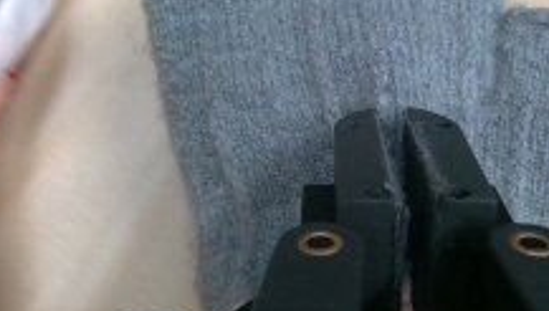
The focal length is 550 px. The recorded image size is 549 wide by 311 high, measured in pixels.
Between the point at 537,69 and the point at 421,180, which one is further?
the point at 537,69

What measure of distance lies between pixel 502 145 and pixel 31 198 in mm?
128

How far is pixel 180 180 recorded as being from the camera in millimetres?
166

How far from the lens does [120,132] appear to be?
0.559 feet

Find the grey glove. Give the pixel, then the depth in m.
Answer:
(314, 46), 0.126 m

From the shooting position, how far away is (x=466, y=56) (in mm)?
127

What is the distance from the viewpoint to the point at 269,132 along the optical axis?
12.6 centimetres

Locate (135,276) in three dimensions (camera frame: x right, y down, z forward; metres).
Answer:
(-0.037, 0.033, 0.157)

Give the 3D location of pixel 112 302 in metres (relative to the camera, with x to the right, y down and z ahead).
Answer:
(-0.042, 0.039, 0.155)

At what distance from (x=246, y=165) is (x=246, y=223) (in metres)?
0.013

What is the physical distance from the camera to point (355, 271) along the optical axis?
0.066 m

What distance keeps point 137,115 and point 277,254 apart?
4.44 inches

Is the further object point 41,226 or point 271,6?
point 41,226

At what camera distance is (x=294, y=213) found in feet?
0.399

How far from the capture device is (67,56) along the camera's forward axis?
6.99 inches

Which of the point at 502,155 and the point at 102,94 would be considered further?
the point at 102,94

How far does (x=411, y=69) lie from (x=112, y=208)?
0.093m

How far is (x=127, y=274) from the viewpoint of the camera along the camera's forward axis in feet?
0.515
